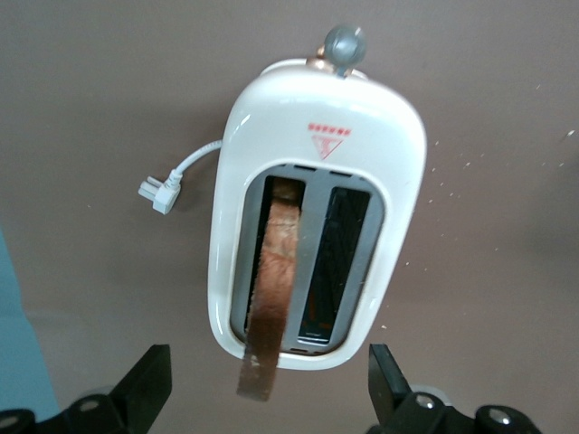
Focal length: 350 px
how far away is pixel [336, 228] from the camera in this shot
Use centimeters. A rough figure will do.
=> 24
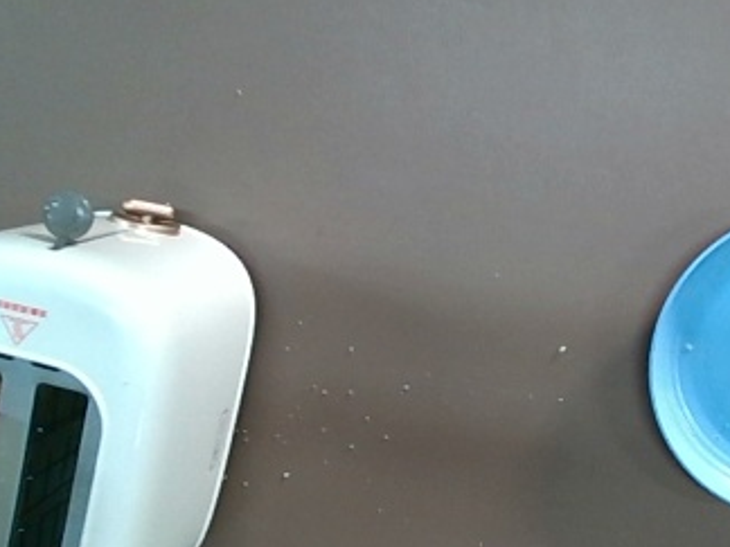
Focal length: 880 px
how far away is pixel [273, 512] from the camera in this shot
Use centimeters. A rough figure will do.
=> 59
